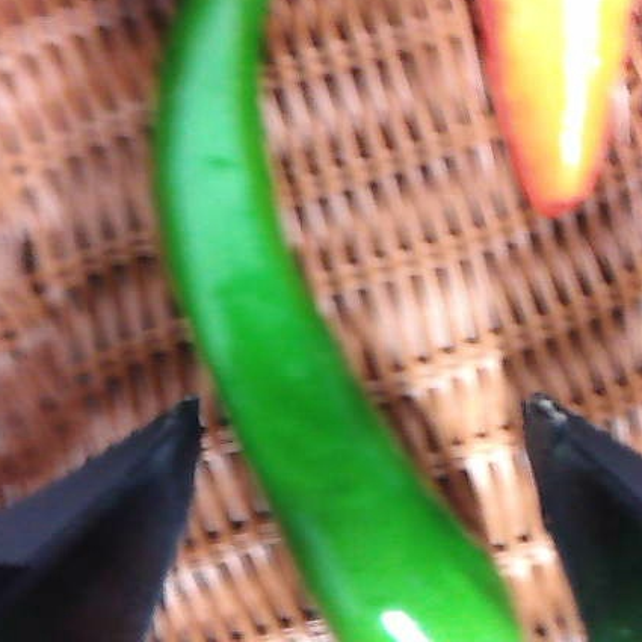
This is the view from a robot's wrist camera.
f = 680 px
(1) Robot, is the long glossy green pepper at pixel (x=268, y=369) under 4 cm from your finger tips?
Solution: yes
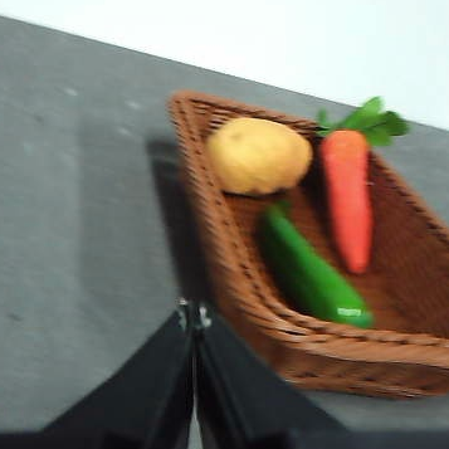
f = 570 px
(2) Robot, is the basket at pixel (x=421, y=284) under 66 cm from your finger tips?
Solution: yes
